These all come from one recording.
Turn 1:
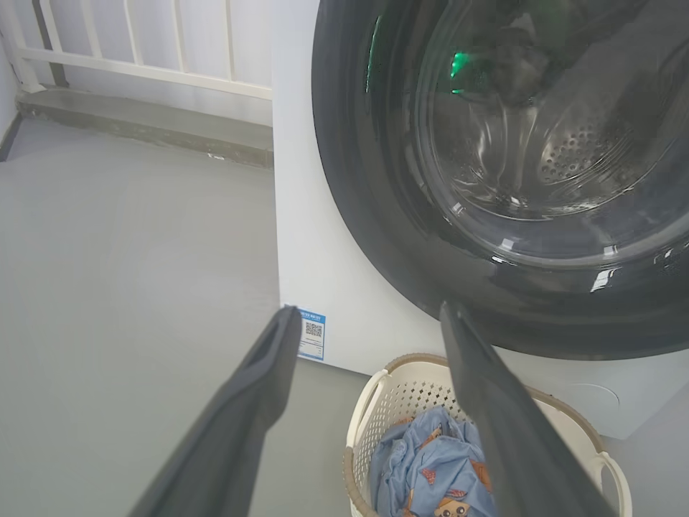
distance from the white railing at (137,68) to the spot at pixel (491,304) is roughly 1.426 m
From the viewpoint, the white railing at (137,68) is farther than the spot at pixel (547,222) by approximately 0.875 m.
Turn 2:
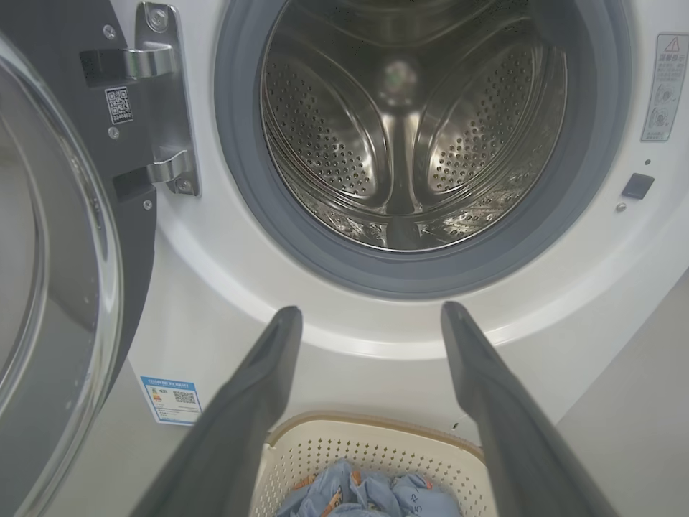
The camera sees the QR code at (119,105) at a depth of 0.224 m.
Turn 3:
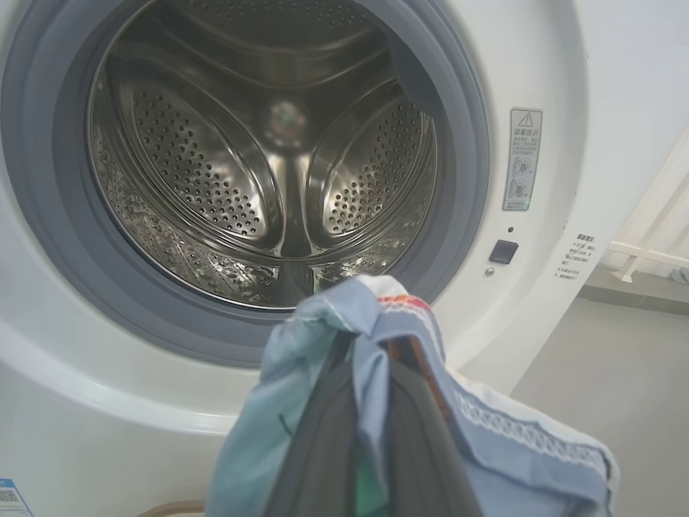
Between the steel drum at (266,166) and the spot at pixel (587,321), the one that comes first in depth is the steel drum at (266,166).
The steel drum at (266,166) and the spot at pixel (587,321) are 1.166 m apart.
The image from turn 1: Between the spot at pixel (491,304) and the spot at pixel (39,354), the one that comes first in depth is the spot at pixel (491,304).
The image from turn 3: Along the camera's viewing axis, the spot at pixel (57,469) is 0.368 m out.
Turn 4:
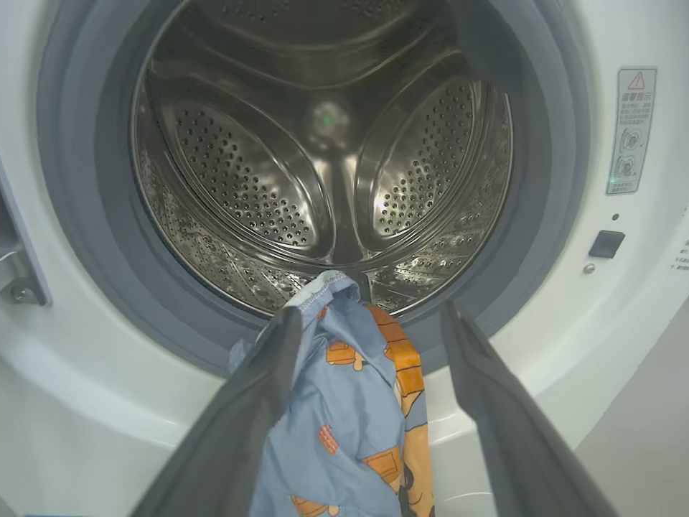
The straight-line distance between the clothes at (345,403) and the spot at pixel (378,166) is 0.362 m.
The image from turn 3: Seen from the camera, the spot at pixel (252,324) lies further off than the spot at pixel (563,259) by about 0.063 m.
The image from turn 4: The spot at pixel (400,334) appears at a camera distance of 0.313 m.
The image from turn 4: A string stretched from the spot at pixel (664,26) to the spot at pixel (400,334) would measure 0.271 m.
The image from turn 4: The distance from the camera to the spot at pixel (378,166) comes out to 0.528 m.
